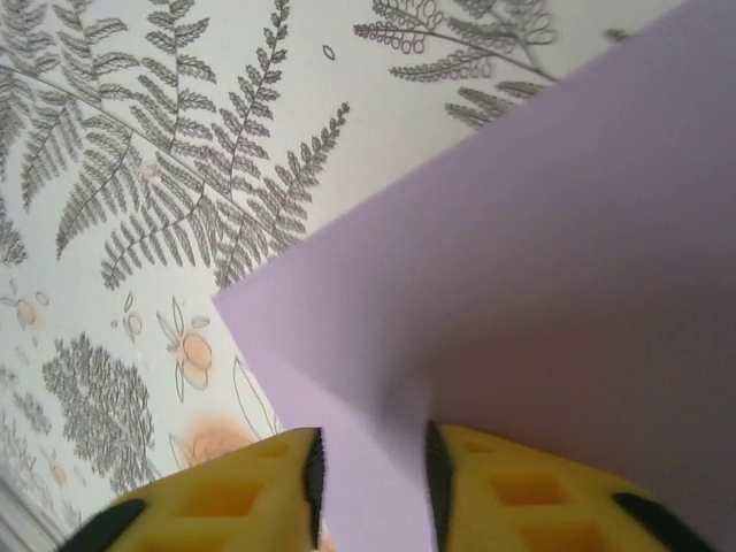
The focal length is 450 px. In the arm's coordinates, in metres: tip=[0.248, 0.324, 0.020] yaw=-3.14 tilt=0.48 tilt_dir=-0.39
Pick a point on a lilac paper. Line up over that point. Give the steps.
Lilac paper: at (533, 292)
Going straight down, the gripper lands at: (394, 423)
Error right in the picture ≈ 0.027 m
Error up in the picture ≈ 0.034 m
Picture right, in the arm's axes = (cos(yaw), sin(yaw)) = (cos(-3.14), sin(-3.14)) = (-1.000, -0.002)
Picture up, in the arm's axes = (-sin(yaw), cos(yaw)) = (0.002, -1.000)
Move = error right * picture right + error up * picture up = 0.027 * (-1.000, -0.002) + 0.034 * (0.002, -1.000) = (-0.027, -0.034) m
Goal = tip + move = (0.248, 0.324) + (-0.027, -0.034) = (0.221, 0.290) m
Length of the move = sqrt((-0.027)^2 + (-0.034)^2) = 0.043 m
Lined up before the move (within 0.02 m)? 0.043 >= 0.02, so no
